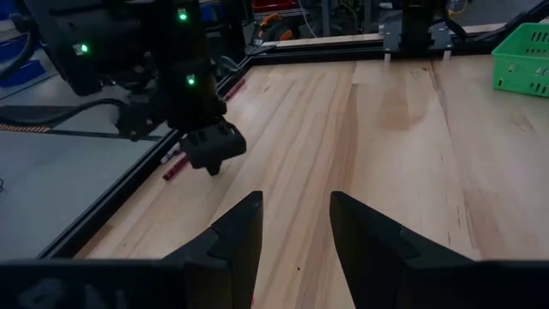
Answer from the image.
Seen from the wrist camera, the pink crayon at x=178, y=167 is offset from the fingertips by 5.9in left.
Moving straight along its axis, the tool tip reaches the level of the pink crayon at x=178, y=167 after 10.6in.
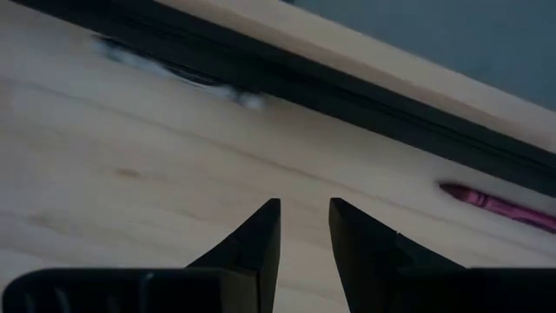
Seen from the wrist camera, the single red-pink crayon at x=499, y=206 is offset from the fingertips by 4.4in right.
Moving straight along its axis, the tool tip reaches the level of the single red-pink crayon at x=499, y=206 after 1.7in.
